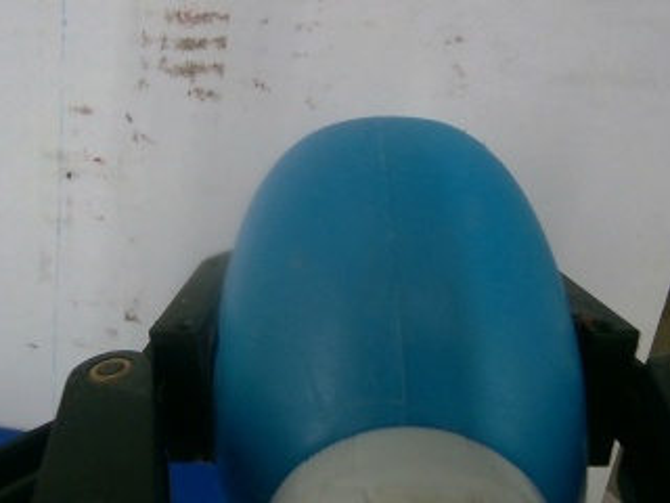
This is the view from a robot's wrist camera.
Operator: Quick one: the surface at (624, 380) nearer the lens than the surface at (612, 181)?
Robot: yes
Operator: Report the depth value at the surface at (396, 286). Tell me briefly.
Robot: The camera is 7 centimeters from the surface at (396, 286).
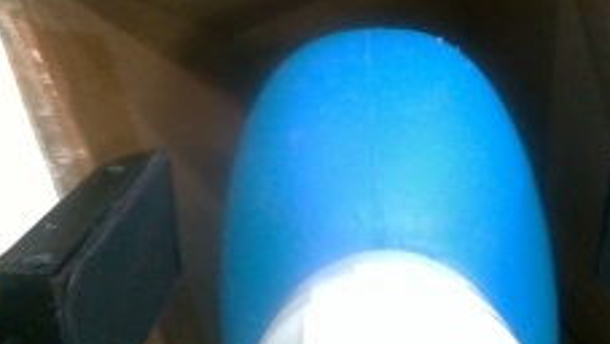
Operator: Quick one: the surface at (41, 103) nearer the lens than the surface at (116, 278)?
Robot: no
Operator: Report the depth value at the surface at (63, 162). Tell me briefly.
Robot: The camera is 10 centimeters from the surface at (63, 162).
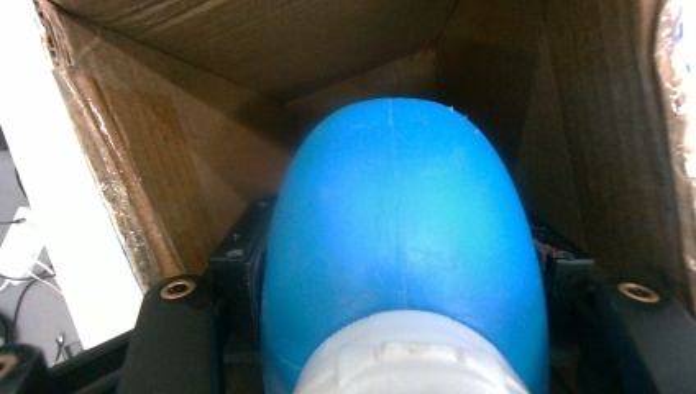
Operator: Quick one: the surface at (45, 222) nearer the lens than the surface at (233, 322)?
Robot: no
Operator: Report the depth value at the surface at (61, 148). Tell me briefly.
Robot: The camera is 26 centimeters from the surface at (61, 148).
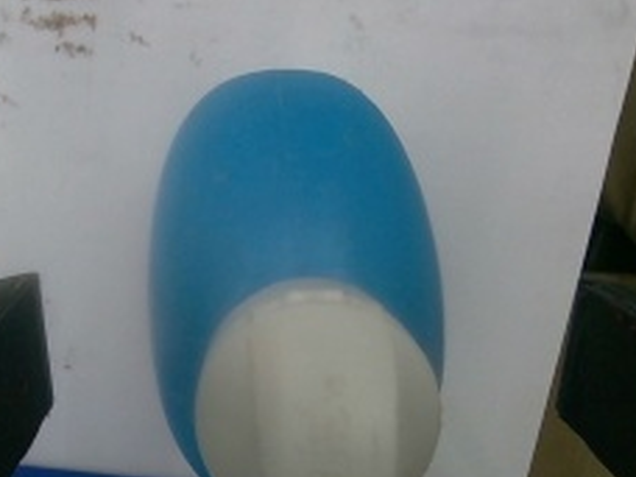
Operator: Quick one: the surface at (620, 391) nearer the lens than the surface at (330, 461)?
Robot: no
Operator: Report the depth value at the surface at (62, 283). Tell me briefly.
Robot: The camera is 24 centimeters from the surface at (62, 283).
